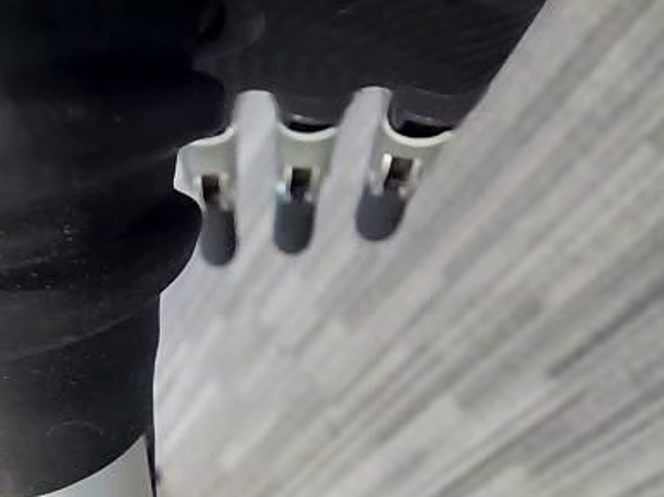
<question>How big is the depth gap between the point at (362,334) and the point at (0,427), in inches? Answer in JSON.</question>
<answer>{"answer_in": 24.8}</answer>
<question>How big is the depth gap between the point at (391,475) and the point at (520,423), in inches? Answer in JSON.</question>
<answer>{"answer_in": 3.5}</answer>
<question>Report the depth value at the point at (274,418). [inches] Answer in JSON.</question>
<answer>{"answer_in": 30.3}</answer>
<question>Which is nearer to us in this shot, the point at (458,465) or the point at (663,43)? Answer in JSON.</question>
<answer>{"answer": "point at (663,43)"}</answer>
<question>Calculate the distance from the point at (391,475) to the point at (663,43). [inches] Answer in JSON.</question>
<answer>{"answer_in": 20.7}</answer>
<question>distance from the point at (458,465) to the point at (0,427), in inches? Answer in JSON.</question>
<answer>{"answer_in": 24.8}</answer>
